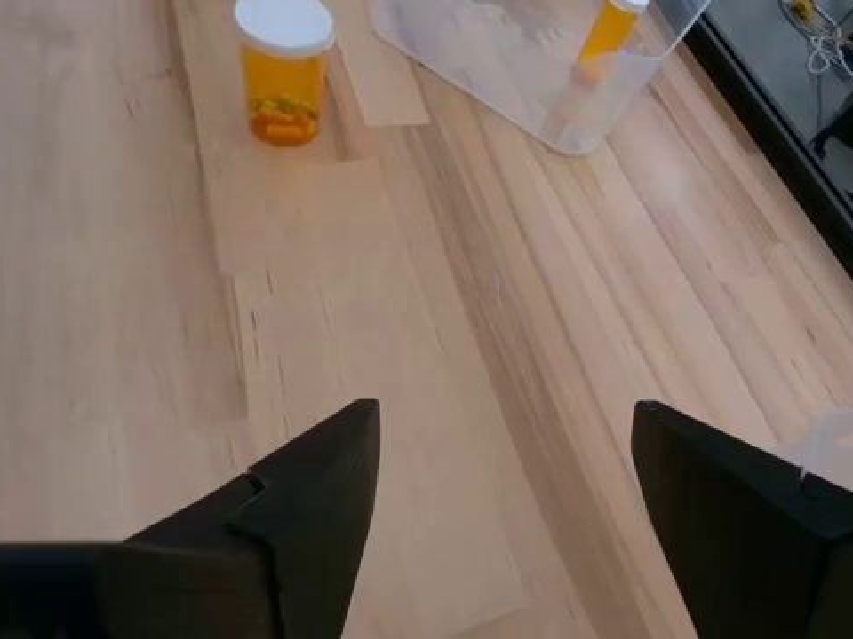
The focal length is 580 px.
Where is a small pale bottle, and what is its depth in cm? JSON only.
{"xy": [288, 45], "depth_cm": 26.3}
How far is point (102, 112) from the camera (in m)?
0.298
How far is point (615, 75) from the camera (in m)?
0.323
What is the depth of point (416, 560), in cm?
23.0
